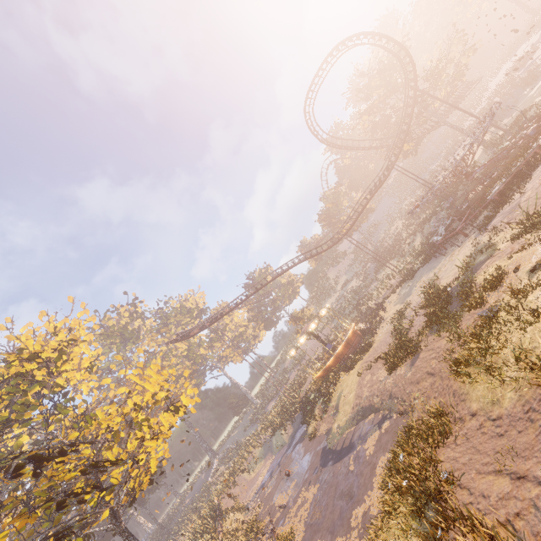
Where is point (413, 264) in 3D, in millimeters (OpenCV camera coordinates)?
(17281, -765, 32625)

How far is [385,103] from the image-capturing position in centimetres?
4003

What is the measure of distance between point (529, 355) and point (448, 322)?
6.38m

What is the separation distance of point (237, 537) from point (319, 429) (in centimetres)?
1005

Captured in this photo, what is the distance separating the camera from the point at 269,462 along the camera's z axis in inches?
1182

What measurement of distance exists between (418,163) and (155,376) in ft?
242

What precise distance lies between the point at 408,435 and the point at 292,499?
11512 millimetres

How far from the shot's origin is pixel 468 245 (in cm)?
1825

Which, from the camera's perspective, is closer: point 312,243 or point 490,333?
point 490,333

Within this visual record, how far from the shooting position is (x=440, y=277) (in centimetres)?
1858

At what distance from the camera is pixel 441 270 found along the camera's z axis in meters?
20.1

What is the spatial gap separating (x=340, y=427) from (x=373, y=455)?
5831 millimetres

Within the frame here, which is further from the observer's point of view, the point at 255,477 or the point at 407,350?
the point at 255,477

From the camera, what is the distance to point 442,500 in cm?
628

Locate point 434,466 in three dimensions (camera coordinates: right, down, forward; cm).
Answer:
(439, 522, 722)

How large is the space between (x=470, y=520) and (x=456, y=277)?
1330cm

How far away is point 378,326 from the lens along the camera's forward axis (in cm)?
2427

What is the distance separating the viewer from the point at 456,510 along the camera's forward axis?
5992 mm

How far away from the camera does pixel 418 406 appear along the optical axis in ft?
36.0

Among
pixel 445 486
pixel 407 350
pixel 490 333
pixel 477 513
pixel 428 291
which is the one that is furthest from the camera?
pixel 428 291

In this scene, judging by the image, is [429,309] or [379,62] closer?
[429,309]

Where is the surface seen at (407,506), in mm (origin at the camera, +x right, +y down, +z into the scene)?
(3547, 6100, 6984)

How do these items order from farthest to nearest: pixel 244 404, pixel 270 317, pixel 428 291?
pixel 270 317
pixel 244 404
pixel 428 291
